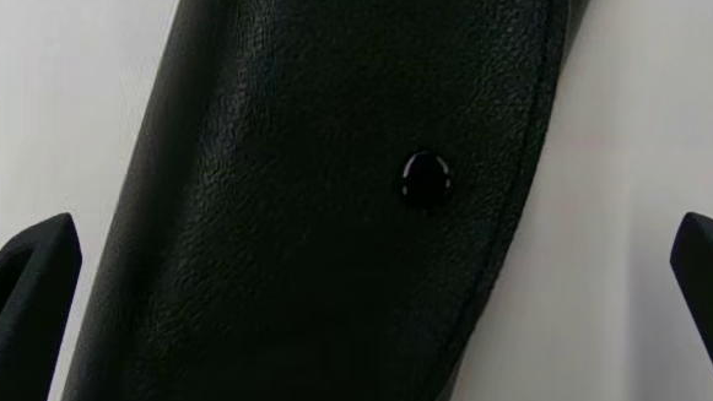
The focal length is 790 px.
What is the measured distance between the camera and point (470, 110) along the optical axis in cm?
13.0

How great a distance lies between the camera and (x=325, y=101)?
0.13 meters

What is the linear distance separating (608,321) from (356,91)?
76mm

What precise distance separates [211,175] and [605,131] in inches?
3.26

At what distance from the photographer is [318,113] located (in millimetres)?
128

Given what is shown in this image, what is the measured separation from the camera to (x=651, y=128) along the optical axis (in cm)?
16.4

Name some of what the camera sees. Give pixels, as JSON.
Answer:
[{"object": "glasses case", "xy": [327, 225]}]

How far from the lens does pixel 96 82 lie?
6.59 inches

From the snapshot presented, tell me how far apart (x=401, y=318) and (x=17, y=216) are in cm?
9.0

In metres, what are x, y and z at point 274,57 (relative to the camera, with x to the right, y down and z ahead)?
(-0.013, -0.022, 0.127)

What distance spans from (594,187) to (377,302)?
0.06 m

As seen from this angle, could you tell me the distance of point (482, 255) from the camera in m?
0.13

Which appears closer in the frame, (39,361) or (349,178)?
(39,361)

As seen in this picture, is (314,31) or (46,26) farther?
(46,26)

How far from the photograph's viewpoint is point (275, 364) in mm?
128

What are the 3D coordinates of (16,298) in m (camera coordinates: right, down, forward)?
(-0.044, 0.013, 0.099)

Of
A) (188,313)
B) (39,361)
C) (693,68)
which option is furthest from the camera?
(693,68)

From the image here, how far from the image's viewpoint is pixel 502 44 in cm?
13.0
